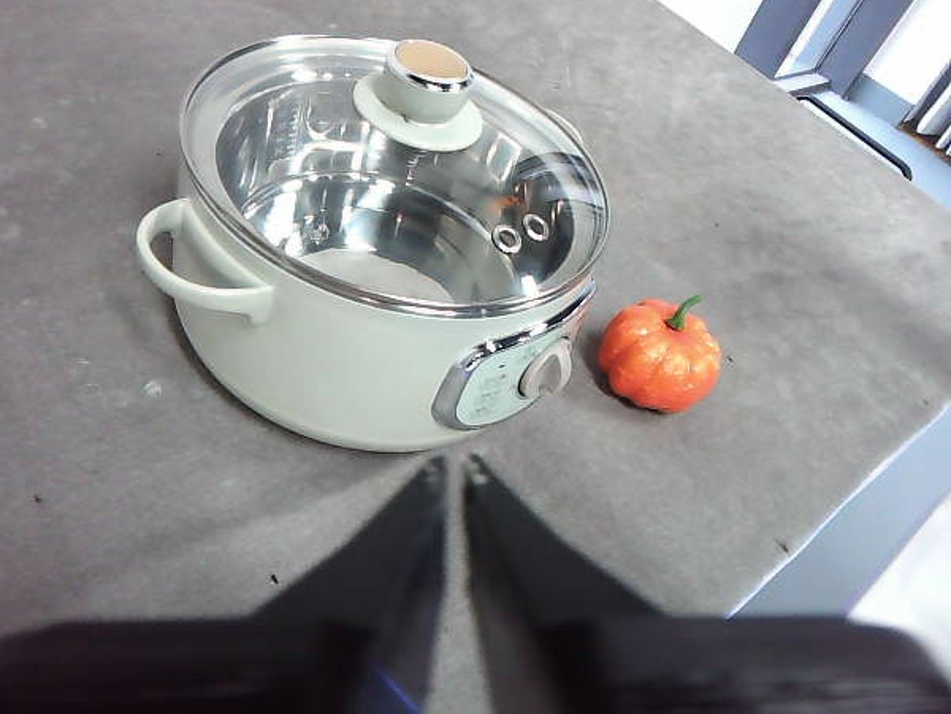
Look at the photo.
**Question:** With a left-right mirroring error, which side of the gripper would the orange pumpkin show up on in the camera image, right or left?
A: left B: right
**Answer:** A

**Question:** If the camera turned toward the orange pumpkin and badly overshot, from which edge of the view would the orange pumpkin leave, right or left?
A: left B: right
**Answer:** A

